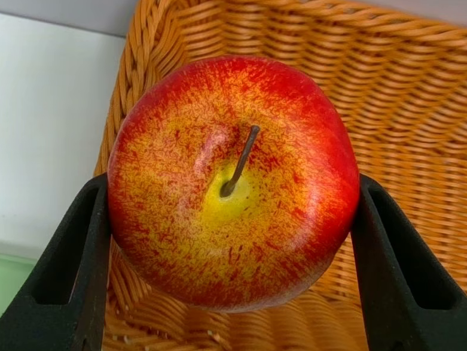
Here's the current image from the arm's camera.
**Is the apple @ (231, 242)'s width bigger than 5 inches?**
no

**What depth would a depth sensor at the camera report for the apple @ (231, 242), in inches?**
roughly 3.9 inches

